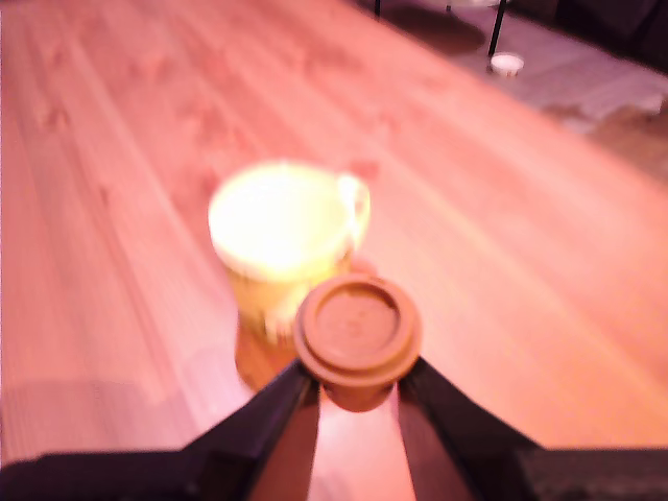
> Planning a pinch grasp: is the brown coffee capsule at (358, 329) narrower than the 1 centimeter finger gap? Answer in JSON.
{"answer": false}
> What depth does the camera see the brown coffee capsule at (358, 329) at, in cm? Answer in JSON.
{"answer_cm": 9.8}
